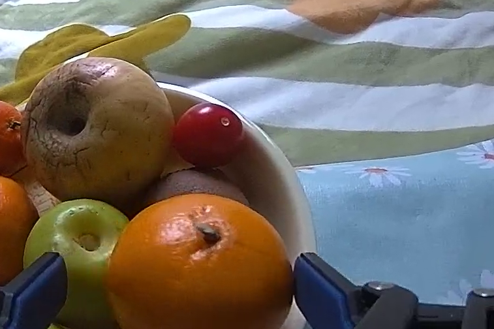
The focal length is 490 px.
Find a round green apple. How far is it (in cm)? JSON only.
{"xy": [81, 229], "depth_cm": 18.5}
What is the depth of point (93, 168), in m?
0.201
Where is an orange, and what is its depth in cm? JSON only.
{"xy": [201, 273], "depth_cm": 11.7}
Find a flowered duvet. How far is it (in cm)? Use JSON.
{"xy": [367, 8], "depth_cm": 59.1}
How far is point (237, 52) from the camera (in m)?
0.562
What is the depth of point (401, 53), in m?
0.538
